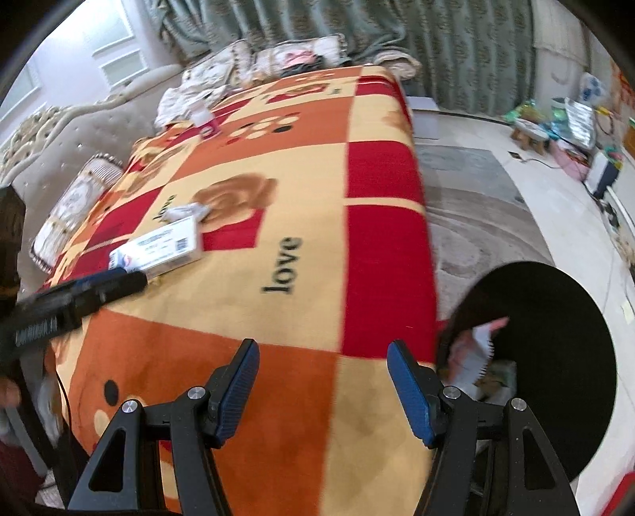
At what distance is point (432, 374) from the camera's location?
0.276 feet

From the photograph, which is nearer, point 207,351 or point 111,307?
point 207,351

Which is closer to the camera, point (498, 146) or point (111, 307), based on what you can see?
point (111, 307)

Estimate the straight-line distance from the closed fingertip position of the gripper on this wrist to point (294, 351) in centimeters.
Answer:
2.9

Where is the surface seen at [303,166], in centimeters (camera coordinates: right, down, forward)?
(-1.9, -13.8, 26.9)

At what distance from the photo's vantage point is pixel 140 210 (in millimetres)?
346

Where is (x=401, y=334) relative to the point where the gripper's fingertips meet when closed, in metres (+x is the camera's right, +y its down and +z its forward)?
(0.049, -0.004, 0.014)

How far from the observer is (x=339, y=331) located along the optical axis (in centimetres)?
15.3

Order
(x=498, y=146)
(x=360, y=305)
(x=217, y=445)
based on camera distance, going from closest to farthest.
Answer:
(x=217, y=445) < (x=360, y=305) < (x=498, y=146)

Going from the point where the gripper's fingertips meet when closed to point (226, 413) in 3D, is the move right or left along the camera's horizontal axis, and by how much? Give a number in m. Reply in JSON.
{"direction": "left", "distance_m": 0.033}

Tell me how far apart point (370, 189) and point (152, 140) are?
1174mm

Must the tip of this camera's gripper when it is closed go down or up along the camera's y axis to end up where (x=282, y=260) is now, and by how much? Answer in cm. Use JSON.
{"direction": "up", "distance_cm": 5.4}

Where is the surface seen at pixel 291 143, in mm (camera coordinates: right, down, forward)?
(-40, -201, 314)

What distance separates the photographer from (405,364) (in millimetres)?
92

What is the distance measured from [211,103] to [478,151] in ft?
5.465

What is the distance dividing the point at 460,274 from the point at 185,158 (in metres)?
0.801

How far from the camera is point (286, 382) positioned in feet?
0.464

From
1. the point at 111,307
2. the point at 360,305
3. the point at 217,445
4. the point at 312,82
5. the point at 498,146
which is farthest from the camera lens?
the point at 498,146

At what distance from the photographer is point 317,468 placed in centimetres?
10.9

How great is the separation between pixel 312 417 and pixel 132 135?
177.5 cm

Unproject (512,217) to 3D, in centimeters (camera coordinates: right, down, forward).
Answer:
(77.4, -25.8, 73.0)

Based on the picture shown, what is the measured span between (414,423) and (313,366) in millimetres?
81

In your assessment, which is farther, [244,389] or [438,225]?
[438,225]

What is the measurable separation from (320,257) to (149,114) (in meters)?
1.902

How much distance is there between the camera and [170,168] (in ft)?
1.358

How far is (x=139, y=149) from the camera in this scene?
76.8 centimetres

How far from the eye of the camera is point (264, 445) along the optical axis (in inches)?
4.78
